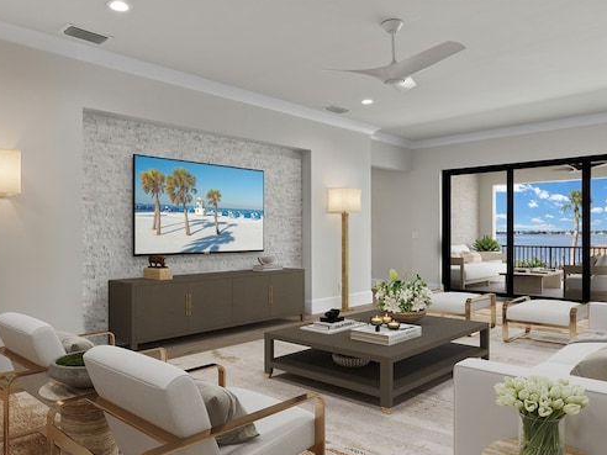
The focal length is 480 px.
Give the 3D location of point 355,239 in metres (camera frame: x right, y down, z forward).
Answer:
(0.81, 0.19, 7.54)

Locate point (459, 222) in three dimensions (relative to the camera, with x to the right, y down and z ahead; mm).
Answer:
(2827, -87, 8933)

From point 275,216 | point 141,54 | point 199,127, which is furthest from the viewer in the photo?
point 275,216

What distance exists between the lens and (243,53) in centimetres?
458

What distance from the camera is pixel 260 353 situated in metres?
4.55

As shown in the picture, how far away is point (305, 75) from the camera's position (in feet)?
17.3

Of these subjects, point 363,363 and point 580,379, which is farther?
point 363,363

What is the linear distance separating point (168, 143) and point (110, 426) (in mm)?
3957

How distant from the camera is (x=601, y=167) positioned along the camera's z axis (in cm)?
745

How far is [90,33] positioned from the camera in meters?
4.04

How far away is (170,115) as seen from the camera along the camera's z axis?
200 inches

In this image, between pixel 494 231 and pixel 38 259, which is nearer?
pixel 38 259

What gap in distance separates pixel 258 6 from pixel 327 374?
108 inches

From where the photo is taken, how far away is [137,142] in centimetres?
502

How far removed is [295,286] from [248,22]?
328 centimetres

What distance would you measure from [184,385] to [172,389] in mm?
43

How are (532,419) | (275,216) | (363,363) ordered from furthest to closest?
(275,216) > (363,363) > (532,419)

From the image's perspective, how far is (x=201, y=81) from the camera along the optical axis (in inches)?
209

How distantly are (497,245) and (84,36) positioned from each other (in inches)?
281

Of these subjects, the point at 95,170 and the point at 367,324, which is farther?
the point at 95,170

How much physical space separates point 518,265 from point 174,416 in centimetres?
794

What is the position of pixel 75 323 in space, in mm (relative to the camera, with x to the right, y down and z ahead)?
(-2057, 869, 4272)

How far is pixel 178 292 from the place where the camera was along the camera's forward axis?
4772mm
